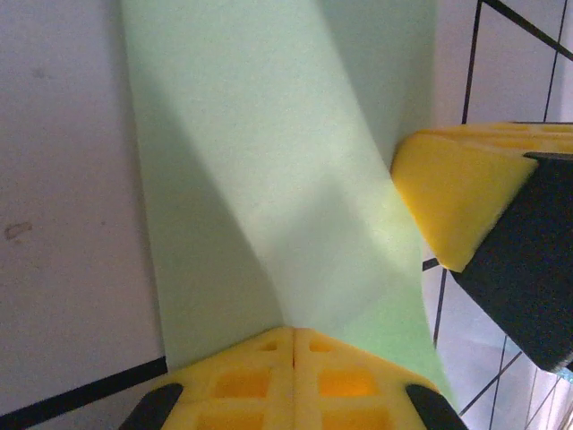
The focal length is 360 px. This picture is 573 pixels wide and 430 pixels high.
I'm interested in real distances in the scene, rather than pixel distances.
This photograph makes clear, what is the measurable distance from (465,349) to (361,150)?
141mm

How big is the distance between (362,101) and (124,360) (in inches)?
3.28

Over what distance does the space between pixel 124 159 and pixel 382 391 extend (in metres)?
0.060

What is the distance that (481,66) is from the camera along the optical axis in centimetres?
13.7

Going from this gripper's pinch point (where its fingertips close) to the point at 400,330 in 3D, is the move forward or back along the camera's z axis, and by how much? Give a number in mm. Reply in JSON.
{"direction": "forward", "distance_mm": 40}

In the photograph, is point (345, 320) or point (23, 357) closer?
point (23, 357)

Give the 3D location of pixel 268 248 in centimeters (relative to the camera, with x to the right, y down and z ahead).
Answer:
(-0.4, 0.7, 8.4)

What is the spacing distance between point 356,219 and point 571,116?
0.724 feet

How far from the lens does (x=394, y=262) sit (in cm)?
12.2

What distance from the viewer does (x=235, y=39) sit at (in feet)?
0.227

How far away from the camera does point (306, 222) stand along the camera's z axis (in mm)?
91

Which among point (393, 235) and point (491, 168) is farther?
point (393, 235)

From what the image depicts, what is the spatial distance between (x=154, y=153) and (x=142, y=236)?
0.050 ft

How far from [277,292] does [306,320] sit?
15 mm

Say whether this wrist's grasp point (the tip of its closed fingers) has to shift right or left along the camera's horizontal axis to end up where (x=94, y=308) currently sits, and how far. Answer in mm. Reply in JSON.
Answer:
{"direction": "left", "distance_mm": 35}

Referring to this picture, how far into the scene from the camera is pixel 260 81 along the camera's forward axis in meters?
0.075

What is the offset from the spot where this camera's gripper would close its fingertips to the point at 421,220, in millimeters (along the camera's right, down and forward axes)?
(39, -33, 10)

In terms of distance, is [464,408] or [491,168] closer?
[491,168]

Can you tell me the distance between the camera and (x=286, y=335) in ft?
0.278

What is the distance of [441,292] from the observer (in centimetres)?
15.1

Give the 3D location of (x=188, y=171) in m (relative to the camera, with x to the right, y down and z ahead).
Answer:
(-0.019, -0.009, 0.068)

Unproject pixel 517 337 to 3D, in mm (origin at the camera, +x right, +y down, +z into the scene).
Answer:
(62, 32, 93)

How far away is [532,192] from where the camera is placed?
7.9cm

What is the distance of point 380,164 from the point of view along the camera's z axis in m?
0.107

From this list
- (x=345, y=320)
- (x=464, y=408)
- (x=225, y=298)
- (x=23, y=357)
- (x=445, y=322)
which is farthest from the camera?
(x=464, y=408)

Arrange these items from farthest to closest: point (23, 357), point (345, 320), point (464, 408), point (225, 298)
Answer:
point (464, 408)
point (345, 320)
point (225, 298)
point (23, 357)

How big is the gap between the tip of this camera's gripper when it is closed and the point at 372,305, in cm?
3.7
